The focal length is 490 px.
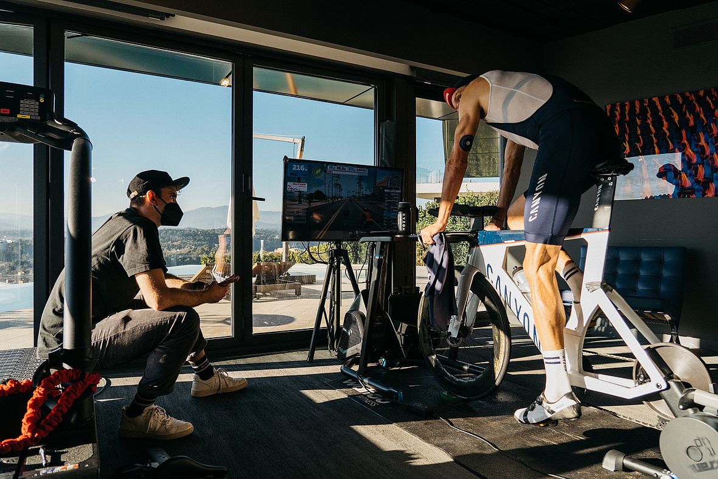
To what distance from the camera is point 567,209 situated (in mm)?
2055

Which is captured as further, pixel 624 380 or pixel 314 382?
pixel 314 382

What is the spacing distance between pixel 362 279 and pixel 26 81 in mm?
2975

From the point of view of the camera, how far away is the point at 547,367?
82.3 inches

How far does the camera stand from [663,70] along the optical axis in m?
4.27

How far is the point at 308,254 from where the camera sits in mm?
4055

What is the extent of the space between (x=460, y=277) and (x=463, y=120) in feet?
2.72

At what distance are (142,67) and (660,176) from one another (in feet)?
14.1

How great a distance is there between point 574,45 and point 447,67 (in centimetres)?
151

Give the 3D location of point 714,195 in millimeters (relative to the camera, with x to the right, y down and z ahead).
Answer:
(2844, -356, 3887)

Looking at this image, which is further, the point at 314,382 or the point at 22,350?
the point at 314,382

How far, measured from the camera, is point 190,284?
2.26 m

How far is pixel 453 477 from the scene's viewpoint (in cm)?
173

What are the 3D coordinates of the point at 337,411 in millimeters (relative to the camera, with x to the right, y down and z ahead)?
(-108, 859, 2420)

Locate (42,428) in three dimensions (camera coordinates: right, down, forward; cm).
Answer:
(-75, 45, 114)

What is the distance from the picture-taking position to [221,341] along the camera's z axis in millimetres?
3656

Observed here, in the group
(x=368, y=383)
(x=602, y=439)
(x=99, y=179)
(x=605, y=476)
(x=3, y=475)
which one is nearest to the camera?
(x=3, y=475)

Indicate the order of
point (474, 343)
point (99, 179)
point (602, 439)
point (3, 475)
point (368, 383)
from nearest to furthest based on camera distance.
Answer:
1. point (3, 475)
2. point (602, 439)
3. point (368, 383)
4. point (99, 179)
5. point (474, 343)

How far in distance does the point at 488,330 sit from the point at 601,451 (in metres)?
2.56

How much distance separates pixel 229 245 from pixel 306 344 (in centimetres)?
103

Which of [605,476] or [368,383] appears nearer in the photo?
[605,476]

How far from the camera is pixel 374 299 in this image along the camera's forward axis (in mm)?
2736

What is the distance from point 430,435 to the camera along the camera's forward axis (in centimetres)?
211
